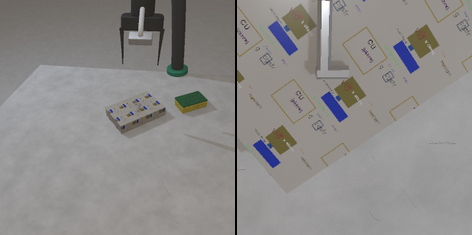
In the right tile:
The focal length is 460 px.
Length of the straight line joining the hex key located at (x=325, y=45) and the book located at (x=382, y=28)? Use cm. about 4 cm
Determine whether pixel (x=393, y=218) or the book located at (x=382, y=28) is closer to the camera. the book located at (x=382, y=28)
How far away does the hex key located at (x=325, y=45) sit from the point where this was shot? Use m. about 0.26 m
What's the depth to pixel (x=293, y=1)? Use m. about 0.26 m
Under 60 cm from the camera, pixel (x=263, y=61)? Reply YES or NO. YES
